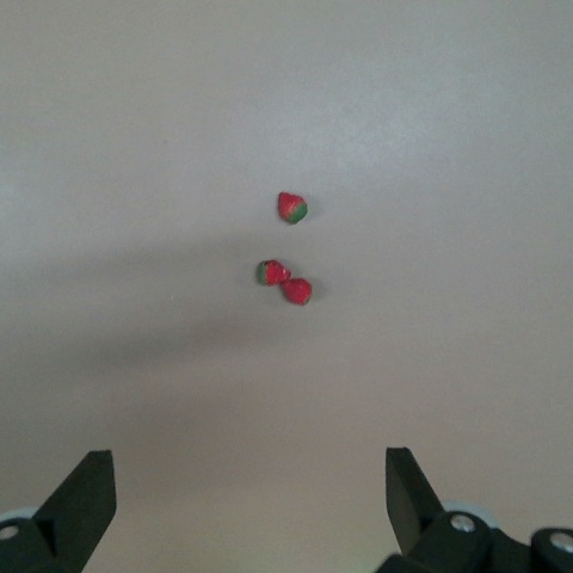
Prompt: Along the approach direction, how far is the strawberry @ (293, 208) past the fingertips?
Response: 38.2 centimeters forward.

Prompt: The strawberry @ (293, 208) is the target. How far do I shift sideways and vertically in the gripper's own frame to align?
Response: 2.8 centimeters right, then 10.8 centimeters up.

